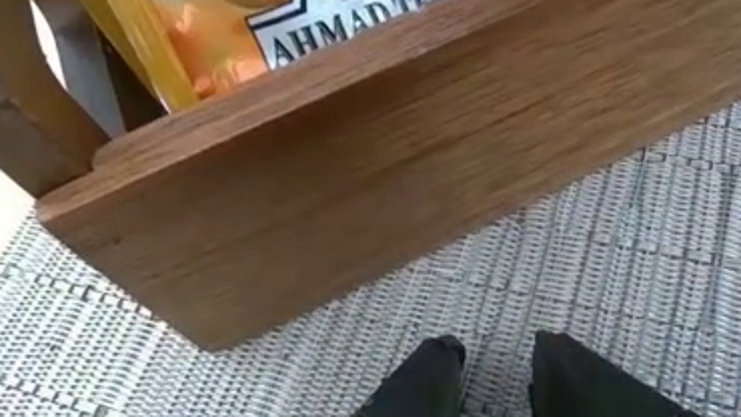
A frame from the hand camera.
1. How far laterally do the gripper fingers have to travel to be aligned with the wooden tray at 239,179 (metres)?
About 0.033 metres left, I think.
